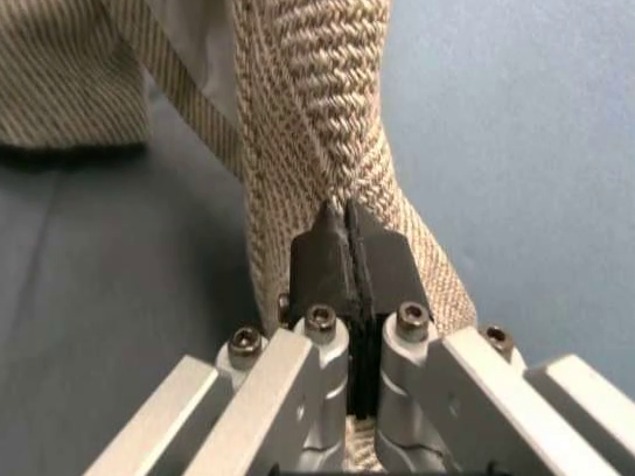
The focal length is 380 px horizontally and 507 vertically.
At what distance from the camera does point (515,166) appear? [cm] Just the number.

44.2

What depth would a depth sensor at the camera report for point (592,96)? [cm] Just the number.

39.8

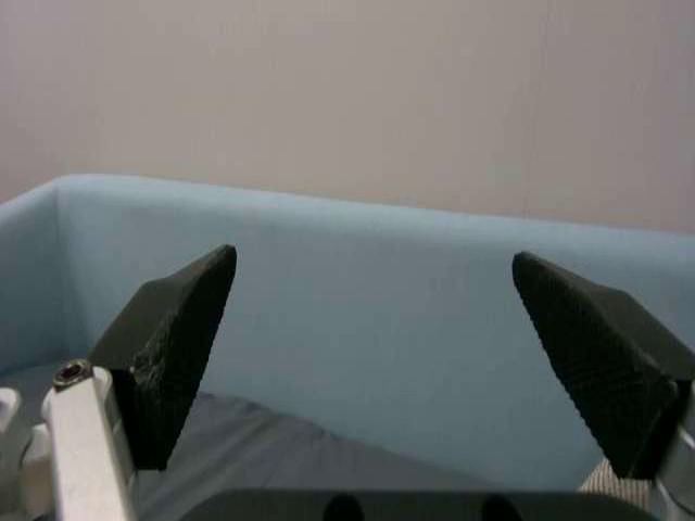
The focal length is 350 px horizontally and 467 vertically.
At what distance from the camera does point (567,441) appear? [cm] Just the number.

66.2

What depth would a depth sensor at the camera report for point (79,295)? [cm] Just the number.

101.6

